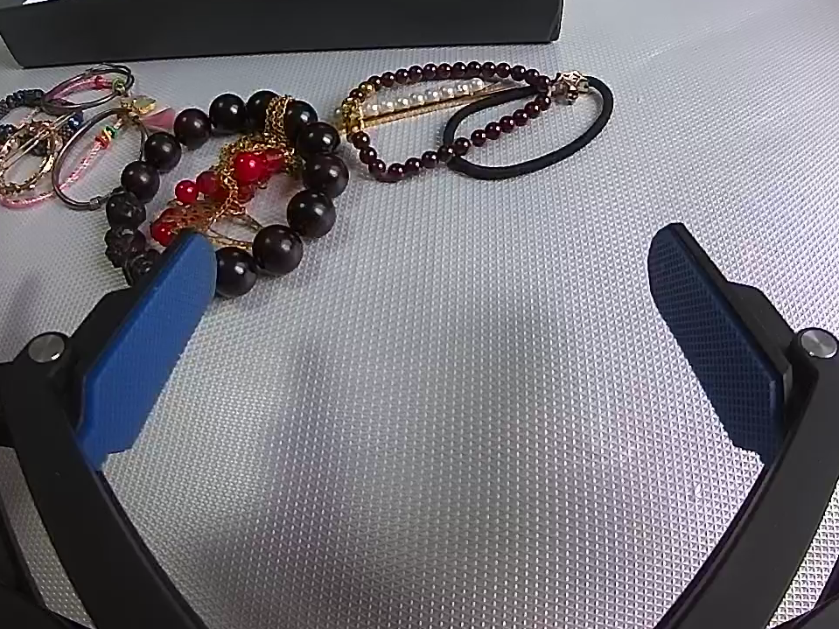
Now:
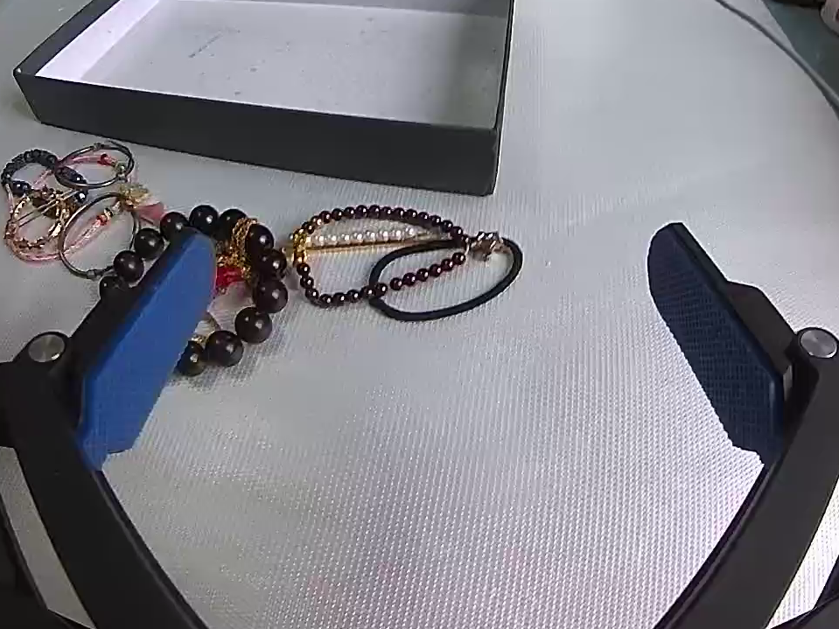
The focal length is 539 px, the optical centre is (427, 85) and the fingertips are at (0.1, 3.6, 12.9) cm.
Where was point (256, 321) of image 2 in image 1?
[314, 206]
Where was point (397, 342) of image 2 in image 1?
[488, 204]
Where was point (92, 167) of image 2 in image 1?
[85, 94]
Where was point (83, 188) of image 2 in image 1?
[77, 111]
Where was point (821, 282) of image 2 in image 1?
out of view
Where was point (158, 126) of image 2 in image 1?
[160, 30]
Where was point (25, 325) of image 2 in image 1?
[19, 283]
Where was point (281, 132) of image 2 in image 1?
out of view
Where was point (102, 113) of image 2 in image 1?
[93, 30]
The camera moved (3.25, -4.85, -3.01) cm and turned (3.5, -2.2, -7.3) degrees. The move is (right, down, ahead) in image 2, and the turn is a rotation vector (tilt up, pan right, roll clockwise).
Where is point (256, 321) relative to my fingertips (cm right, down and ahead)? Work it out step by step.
In image 1: (314, 206)
Lens distortion: too large to triangulate
Estimated depth ≈ 18.0 cm
Right of the camera ≈ -6.4 cm
Down from the camera ≈ 8.8 cm
From the fingertips = (right, down, depth) - fingertips = (-6.4, 8.8, 18.0) - (0.1, 3.6, 12.9) = (-6.5, 5.2, 5.1) cm
Between the fingers? no
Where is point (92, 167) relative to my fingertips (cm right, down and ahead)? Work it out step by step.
In image 1: (85, 94)
Lens distortion: too large to triangulate
Estimated depth ≈ 25.9 cm
Right of the camera ≈ -18.9 cm
Down from the camera ≈ 4.6 cm
From the fingertips = (right, down, depth) - fingertips = (-18.9, 4.6, 25.9) - (0.1, 3.6, 12.9) = (-19.0, 1.0, 13.0) cm
Between the fingers? no
